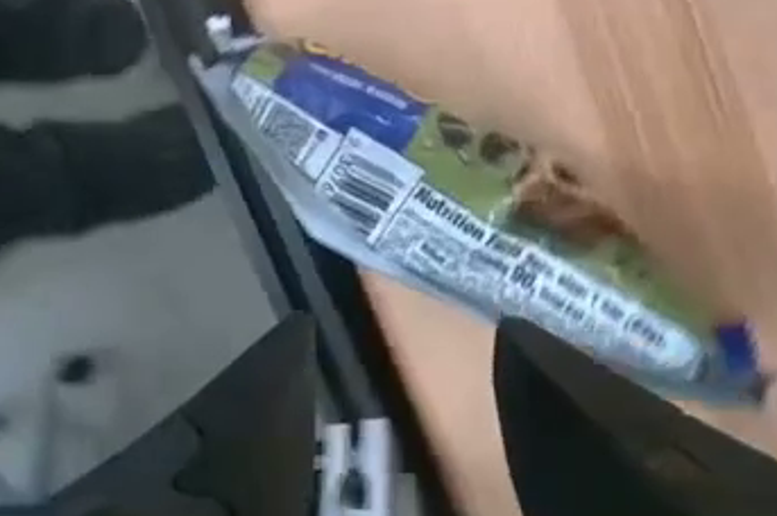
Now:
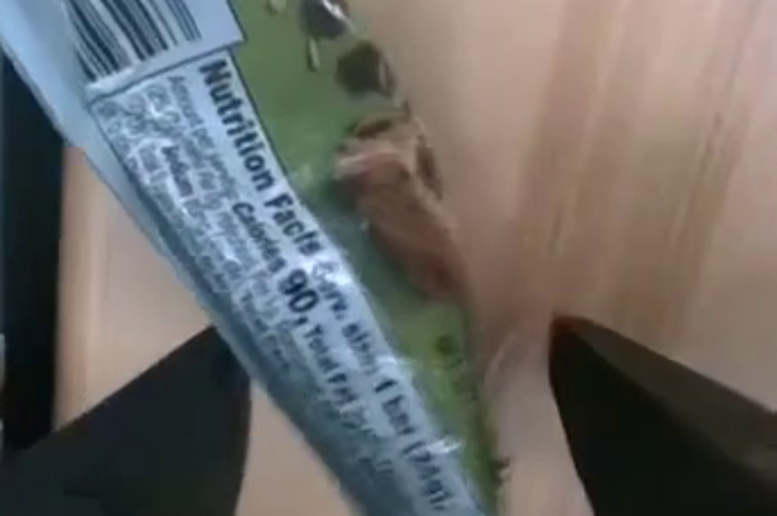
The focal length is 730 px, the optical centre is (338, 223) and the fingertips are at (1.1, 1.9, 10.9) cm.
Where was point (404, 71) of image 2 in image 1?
[518, 134]
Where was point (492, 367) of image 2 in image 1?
[661, 255]
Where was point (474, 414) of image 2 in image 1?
[655, 286]
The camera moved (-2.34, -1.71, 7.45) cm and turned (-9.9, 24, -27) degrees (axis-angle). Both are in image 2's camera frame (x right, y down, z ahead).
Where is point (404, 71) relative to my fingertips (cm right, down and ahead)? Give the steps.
In image 1: (518, 134)
Lens distortion: small
Corrected for the turn = (518, 134) rotated by (9.9, -24, 27) degrees = (270, 30)
Disparity in x = 270 − 404 = -134 px
Pixels from centre = 270 − 338 = -68 px
Depth = (focal length × move right − pixels from centre × move ahead) ÷ disparity = (730 × (-2.34) − (-68) × 7.45) ÷ (-134) = (-1708.2 − (-506.6)) ÷ (-134) = -1201.6 ÷ (-134) = 9.0 cm
Right of the camera = (x − centre x) × depth ÷ focal length = (404 − 338) × 9.0 ÷ 730 = 0.8 cm
Down from the camera = (y − centre y) × depth ÷ focal length = (71 − 223) × 9.0 ÷ 730 = -1.9 cm
From the fingertips = (right, down, depth) − fingertips = (0.8, -1.9, 9.0) − (1.1, 1.9, 10.9) = (-0.3, -3.8, -1.9) cm
Is that point where the fingertips would close? no
